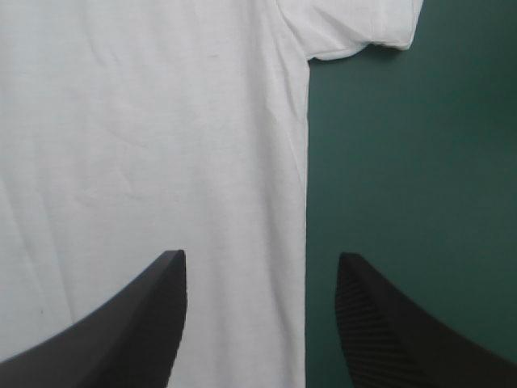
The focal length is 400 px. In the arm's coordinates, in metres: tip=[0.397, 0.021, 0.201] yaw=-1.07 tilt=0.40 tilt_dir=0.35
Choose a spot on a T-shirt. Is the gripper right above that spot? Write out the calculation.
T-shirt: pixel (145, 120)
Where the gripper would land: (247, 235)
Gap right in the image ≈ -0.061 m
Gap up in the image ≈ 0.066 m
Image right, in the arm's axes = (cos(yaw), sin(yaw)) = (cos(-1.07), sin(-1.07)) = (0.480, -0.877)
Image up, in the arm's axes = (-sin(yaw), cos(yaw)) = (0.877, 0.480)
Move = gap right × image right + gap up × image up = -0.061 × (0.480, -0.877) + 0.066 × (0.877, 0.480) = (0.029, 0.085) m
New position = tip + move = (0.397, 0.021) + (0.029, 0.085) = (0.426, 0.106) m
Distance to move = √(0.029² + 0.085²) = 0.090 m
Lined up (within 0.02 m)? 0.090 ≥ 0.02, so no
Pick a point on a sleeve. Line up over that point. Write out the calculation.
Sleeve: pixel (363, 25)
Where the gripper would land: (247, 235)
Gap right in the image ≈ 0.066 m
Gap up in the image ≈ 0.125 m
Image right, in the arm's axes = (cos(yaw), sin(yaw)) = (cos(-1.07), sin(-1.07)) = (0.480, -0.877)
Image up, in the arm's axes = (-sin(yaw), cos(yaw)) = (0.877, 0.480)
Move = gap right × image right + gap up × image up = 0.066 × (0.480, -0.877) + 0.125 × (0.877, 0.480) = (0.141, 0.002) m
New position = tip + move = (0.397, 0.021) + (0.141, 0.002) = (0.538, 0.023) m
Distance to move = √(0.141² + 0.002²) = 0.141 m
Lined up already (within 0.02 m)? 0.141 ≥ 0.02, so no
